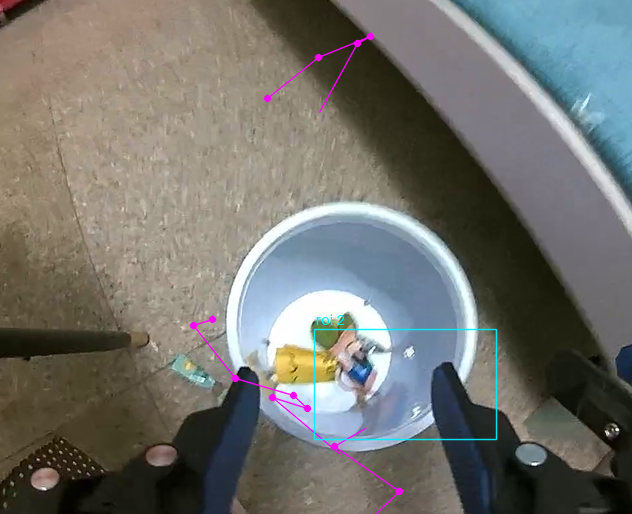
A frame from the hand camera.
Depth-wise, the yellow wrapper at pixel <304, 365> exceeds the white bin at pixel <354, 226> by 13.3cm.
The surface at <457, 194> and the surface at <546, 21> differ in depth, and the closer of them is the surface at <546, 21>.
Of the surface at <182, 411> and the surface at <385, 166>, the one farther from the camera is the surface at <385, 166>.
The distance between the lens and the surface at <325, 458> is 58.4cm.
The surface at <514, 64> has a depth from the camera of 33.9cm.
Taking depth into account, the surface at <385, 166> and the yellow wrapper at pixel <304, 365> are 39.9cm apart.
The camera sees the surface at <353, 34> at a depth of 87.1cm.
